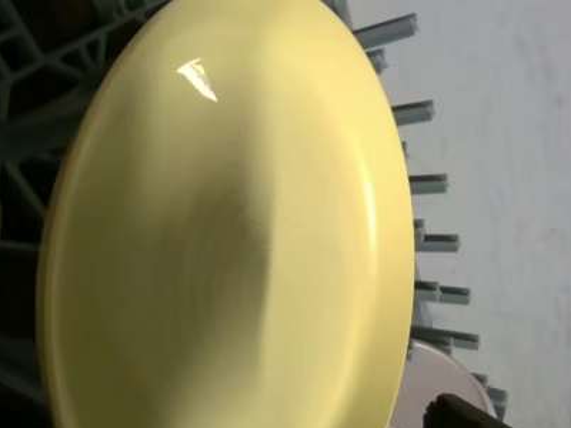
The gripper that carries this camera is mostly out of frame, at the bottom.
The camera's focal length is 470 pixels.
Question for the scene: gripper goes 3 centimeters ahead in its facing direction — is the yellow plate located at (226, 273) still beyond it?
Yes
